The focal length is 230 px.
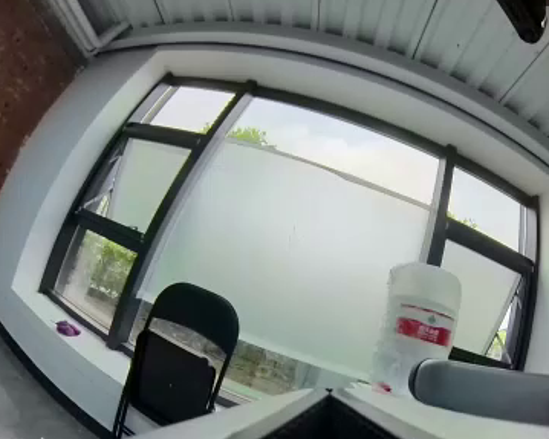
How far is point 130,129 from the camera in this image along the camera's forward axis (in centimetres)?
185.3

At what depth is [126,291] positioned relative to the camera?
1279 millimetres

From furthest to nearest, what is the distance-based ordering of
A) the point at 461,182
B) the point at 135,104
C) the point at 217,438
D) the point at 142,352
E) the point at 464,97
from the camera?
the point at 135,104 → the point at 461,182 → the point at 464,97 → the point at 142,352 → the point at 217,438

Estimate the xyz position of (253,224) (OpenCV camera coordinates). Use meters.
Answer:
(-0.131, 0.026, 1.443)

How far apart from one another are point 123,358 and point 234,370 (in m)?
0.66

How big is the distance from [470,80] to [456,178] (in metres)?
0.72

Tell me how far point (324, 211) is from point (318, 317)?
637 mm

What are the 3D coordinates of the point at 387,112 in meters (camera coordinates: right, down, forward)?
(0.768, -0.807, 1.526)

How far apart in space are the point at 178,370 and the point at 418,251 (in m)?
1.43

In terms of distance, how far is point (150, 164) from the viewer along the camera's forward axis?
1807 mm

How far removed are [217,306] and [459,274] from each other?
4.756 ft

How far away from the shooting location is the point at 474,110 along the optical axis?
1.20 m

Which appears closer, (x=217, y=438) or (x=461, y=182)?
(x=217, y=438)

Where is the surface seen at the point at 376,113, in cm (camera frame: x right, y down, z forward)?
(71.3, -81.1, 159.0)

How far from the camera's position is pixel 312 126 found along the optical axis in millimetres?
1708

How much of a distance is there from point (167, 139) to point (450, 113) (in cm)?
198.2

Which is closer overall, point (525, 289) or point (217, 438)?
point (217, 438)

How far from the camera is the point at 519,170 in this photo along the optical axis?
1.18 metres

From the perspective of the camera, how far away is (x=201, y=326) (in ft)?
2.87

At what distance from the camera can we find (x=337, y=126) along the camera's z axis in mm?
1685

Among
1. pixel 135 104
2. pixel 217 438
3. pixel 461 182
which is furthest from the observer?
pixel 135 104

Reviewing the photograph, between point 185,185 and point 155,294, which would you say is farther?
point 185,185

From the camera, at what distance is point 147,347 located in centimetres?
89.1
